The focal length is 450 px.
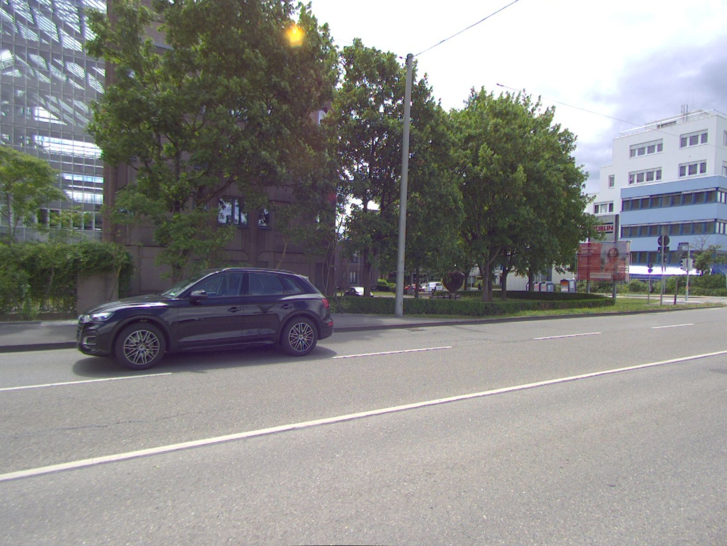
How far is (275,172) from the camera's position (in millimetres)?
13719

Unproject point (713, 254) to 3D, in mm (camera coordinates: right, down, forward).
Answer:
(37528, -1908, 49946)

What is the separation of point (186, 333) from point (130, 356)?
132 centimetres

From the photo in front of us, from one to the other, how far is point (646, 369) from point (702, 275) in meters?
52.7

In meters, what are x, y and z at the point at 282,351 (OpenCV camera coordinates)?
(-1.59, 1.47, 8.72)

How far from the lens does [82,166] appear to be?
3652 centimetres

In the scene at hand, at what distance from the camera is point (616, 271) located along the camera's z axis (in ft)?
119

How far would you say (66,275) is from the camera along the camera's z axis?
13893 mm

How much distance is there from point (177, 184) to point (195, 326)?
36.3ft

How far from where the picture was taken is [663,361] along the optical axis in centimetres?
838

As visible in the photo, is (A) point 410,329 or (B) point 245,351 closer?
(B) point 245,351

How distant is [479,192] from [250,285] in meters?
21.0

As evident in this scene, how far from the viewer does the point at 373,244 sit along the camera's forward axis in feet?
62.7

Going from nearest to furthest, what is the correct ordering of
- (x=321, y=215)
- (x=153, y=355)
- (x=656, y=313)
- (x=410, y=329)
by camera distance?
(x=153, y=355) < (x=410, y=329) < (x=321, y=215) < (x=656, y=313)

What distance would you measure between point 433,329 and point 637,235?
62.9 m

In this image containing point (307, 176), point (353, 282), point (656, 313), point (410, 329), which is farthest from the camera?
point (353, 282)

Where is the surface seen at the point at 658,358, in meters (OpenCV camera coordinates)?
(5.45, 1.53, 8.53)

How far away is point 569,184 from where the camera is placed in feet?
109

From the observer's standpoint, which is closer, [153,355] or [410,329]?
[153,355]

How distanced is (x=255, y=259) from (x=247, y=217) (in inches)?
95.2

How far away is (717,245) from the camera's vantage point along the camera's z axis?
190 feet

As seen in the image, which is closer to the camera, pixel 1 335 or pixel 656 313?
pixel 1 335

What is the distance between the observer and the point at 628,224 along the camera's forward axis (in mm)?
65040
